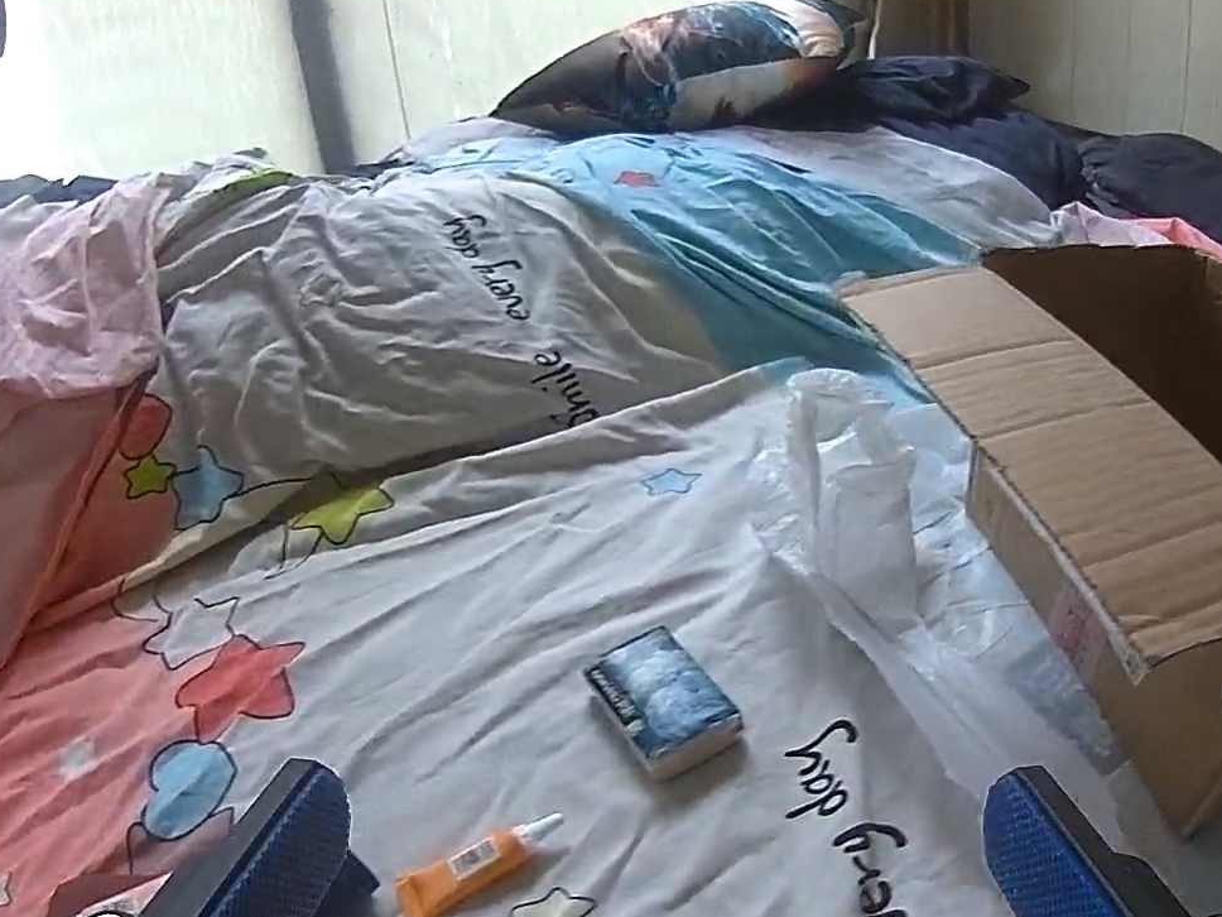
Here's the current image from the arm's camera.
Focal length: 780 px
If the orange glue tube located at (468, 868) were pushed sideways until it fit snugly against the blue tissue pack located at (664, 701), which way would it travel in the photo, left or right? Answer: right
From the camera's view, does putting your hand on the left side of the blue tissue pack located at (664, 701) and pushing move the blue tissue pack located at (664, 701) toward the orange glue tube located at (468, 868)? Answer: no
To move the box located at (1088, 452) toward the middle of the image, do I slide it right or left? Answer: left
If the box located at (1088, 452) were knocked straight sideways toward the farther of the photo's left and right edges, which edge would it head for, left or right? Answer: left
